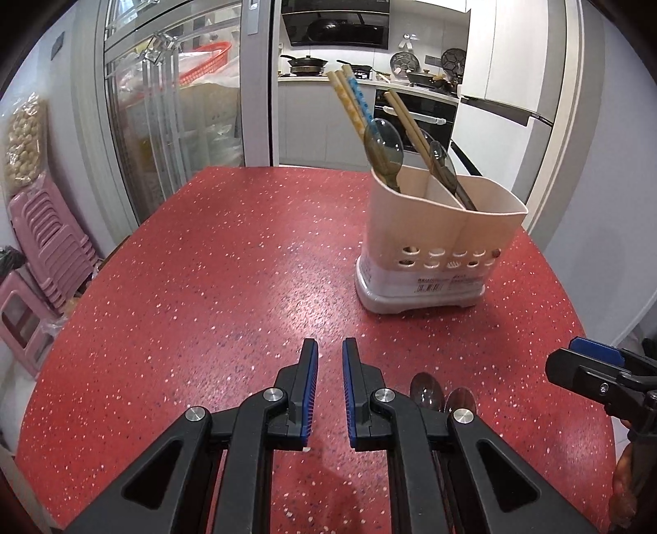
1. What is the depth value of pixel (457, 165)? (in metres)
It's about 1.005 m away.
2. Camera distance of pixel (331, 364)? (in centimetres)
I'd estimate 21.3 cm.
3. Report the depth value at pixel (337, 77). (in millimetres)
It's about 168 mm away.
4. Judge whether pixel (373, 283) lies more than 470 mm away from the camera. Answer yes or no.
No
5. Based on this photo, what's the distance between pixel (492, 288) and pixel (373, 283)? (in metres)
roughly 0.183 m
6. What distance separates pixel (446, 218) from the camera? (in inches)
Approximately 6.8 in.
